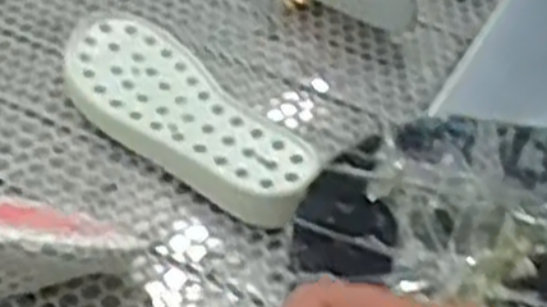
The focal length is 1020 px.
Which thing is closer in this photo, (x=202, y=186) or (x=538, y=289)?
(x=538, y=289)

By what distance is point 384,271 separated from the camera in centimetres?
54.1

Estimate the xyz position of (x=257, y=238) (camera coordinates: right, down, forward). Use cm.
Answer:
(-1.0, 5.6, 67.5)

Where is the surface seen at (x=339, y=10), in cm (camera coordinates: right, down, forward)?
(5.5, -11.9, 84.5)

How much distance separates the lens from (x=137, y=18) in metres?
0.81

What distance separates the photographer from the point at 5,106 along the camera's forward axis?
29.67 inches

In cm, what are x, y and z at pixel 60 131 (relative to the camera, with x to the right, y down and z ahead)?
(-15.3, -1.6, 73.9)

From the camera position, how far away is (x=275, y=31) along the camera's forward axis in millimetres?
839

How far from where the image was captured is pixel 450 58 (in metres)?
0.82

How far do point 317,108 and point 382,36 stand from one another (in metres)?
0.10

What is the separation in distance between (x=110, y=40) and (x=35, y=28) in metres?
0.07

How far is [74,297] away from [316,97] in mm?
257

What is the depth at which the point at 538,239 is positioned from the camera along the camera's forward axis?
0.56 m

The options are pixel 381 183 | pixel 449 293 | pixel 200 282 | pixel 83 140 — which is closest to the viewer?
pixel 449 293

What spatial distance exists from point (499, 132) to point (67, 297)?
286 millimetres

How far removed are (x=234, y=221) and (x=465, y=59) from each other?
0.832ft

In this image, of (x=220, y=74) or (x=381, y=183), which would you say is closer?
(x=381, y=183)

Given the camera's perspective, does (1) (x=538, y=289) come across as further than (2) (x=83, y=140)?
No

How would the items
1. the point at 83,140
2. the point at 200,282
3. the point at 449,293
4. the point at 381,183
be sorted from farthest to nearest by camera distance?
the point at 83,140, the point at 200,282, the point at 381,183, the point at 449,293

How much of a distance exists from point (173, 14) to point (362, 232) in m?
0.35

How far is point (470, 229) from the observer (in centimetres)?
57.1

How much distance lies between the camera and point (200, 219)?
27.07 inches

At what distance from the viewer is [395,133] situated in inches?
24.78
